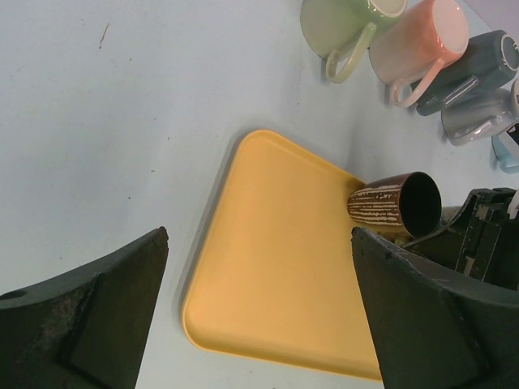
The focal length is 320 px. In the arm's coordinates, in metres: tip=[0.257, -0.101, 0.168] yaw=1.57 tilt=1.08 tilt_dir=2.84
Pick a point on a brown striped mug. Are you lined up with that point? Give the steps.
Brown striped mug: pixel (389, 207)
Spot straight below the gripper: (177, 235)
Error right in the image: about 0.191 m
Error up in the image: about 0.027 m
Image right, in the arm's axes = (cos(yaw), sin(yaw)) = (cos(1.57), sin(1.57)) = (0.001, 1.000)
Image up, in the arm's axes = (-sin(yaw), cos(yaw)) = (-1.000, 0.001)
Move = error right * image right + error up * image up = 0.191 * (0.001, 1.000) + 0.027 * (-1.000, 0.001) = (-0.027, 0.191) m
New position = tip + move = (0.257, -0.101) + (-0.027, 0.191) = (0.230, 0.090) m
Length of the move = sqrt((-0.027)^2 + 0.191^2) = 0.193 m
Lined up (within 0.02 m)? 0.193 >= 0.02, so no
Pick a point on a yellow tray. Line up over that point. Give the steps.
Yellow tray: pixel (268, 267)
Spot straight below the gripper: (177, 235)
Error right in the image: about 0.093 m
Error up in the image: about -0.033 m
Image right, in the arm's axes = (cos(yaw), sin(yaw)) = (cos(1.57), sin(1.57)) = (0.001, 1.000)
Image up, in the arm's axes = (-sin(yaw), cos(yaw)) = (-1.000, 0.001)
Move = error right * image right + error up * image up = 0.093 * (0.001, 1.000) + (-0.033) * (-1.000, 0.001) = (0.033, 0.093) m
New position = tip + move = (0.257, -0.101) + (0.033, 0.093) = (0.290, -0.008) m
Length of the move = sqrt(0.033^2 + 0.093^2) = 0.099 m
Lined up already (within 0.02 m)? 0.099 >= 0.02, so no
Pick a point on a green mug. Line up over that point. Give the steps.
Green mug: pixel (345, 20)
Spot straight below the gripper: (177, 235)
Error right in the image: about 0.155 m
Error up in the image: about 0.225 m
Image right, in the arm's axes = (cos(yaw), sin(yaw)) = (cos(1.57), sin(1.57)) = (0.001, 1.000)
Image up, in the arm's axes = (-sin(yaw), cos(yaw)) = (-1.000, 0.001)
Move = error right * image right + error up * image up = 0.155 * (0.001, 1.000) + 0.225 * (-1.000, 0.001) = (-0.225, 0.155) m
New position = tip + move = (0.257, -0.101) + (-0.225, 0.155) = (0.032, 0.054) m
Length of the move = sqrt((-0.225)^2 + 0.155^2) = 0.273 m
Lined up already (within 0.02 m)? 0.273 >= 0.02, so no
